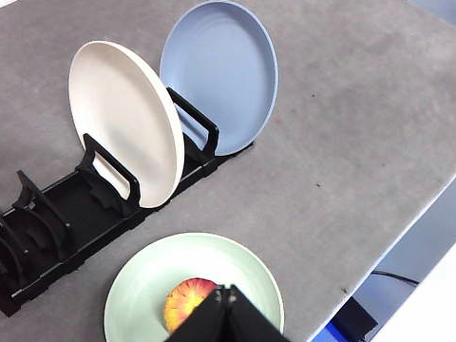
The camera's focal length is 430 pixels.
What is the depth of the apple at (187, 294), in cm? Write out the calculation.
True span ≈ 5.8 cm
Edge pixels: (164, 318), (204, 279)
Apparent span = √((204 - 164)² + (318 - 279)²) = 56 px
Depth = focal length · true span / apparent span = 430 · 5.8 / 56 = 44.5 cm
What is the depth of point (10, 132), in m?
0.635
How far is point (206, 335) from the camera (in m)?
0.097
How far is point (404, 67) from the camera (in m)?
0.763
